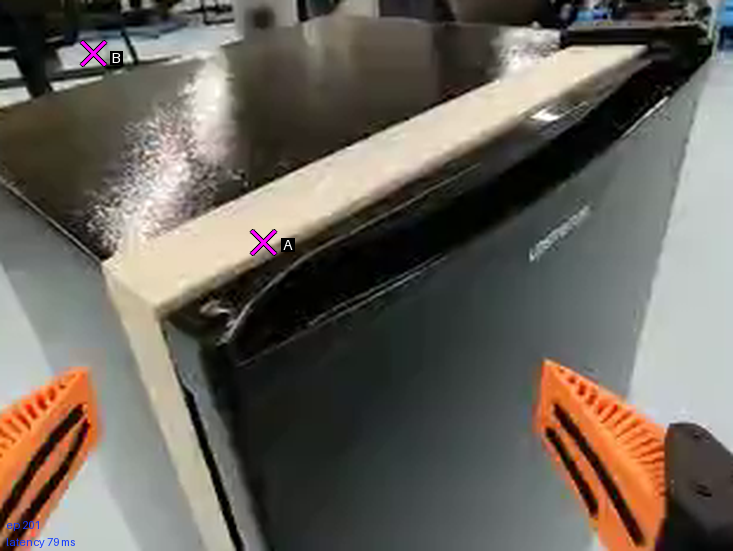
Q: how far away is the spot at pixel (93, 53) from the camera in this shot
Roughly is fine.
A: 4548 mm
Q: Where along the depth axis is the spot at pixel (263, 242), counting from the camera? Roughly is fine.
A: 235 mm
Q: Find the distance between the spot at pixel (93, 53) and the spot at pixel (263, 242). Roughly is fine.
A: 5224 mm
